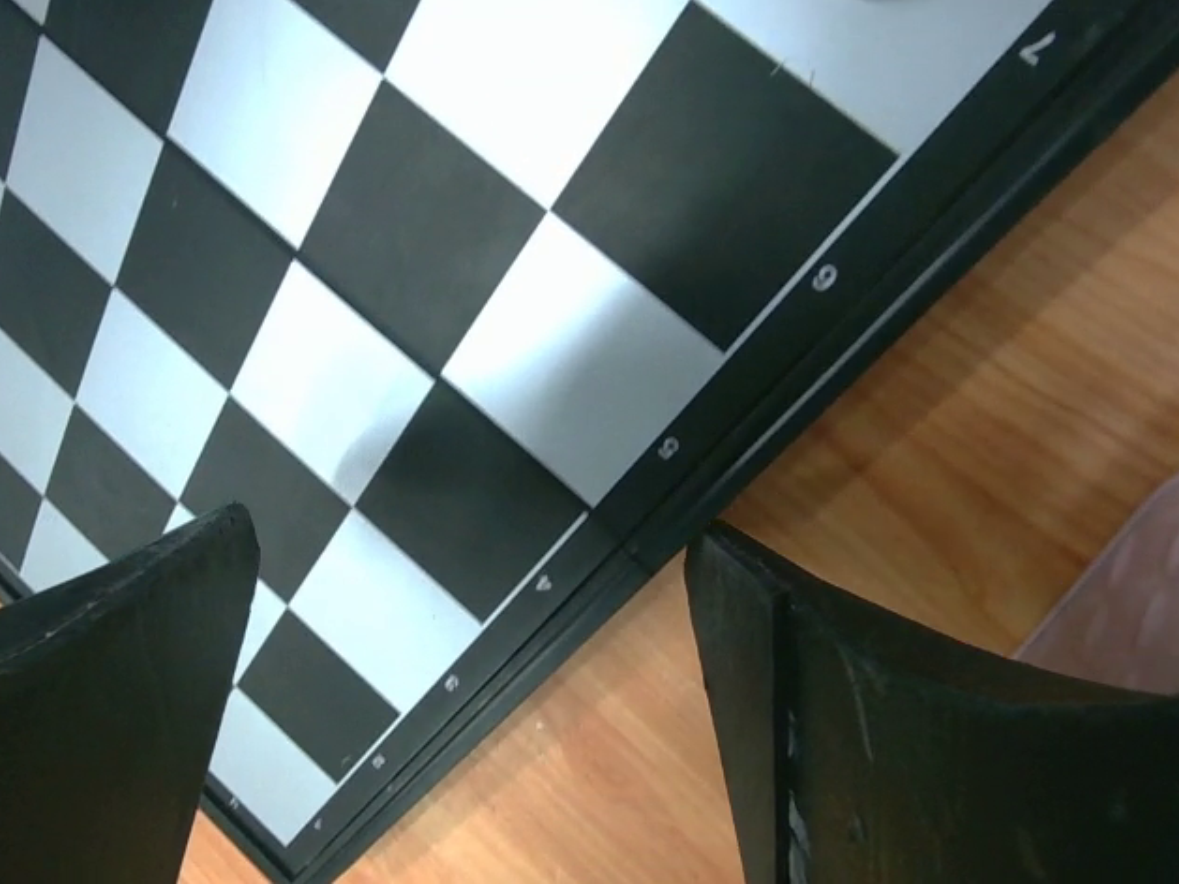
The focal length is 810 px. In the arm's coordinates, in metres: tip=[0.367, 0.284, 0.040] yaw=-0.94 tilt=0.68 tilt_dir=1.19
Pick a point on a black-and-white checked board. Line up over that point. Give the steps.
Black-and-white checked board: at (334, 255)
Going straight down, the gripper lands at: (494, 504)
Offset right in the picture ~ -0.031 m
Offset up in the picture ~ 0.047 m
Picture right, in the arm's axes = (cos(yaw), sin(yaw)) = (cos(-0.94), sin(-0.94)) = (0.590, -0.808)
Picture up, in the arm's axes = (-sin(yaw), cos(yaw)) = (0.808, 0.590)
Move = offset right * picture right + offset up * picture up = -0.031 * (0.590, -0.808) + 0.047 * (0.808, 0.590) = (0.020, 0.053) m
Goal = tip + move = (0.367, 0.284) + (0.020, 0.053) = (0.387, 0.337) m
Distance to move = sqrt(0.020**2 + 0.053**2) = 0.057 m
Lined up already (within 0.02 m)? 0.057 >= 0.02, so no
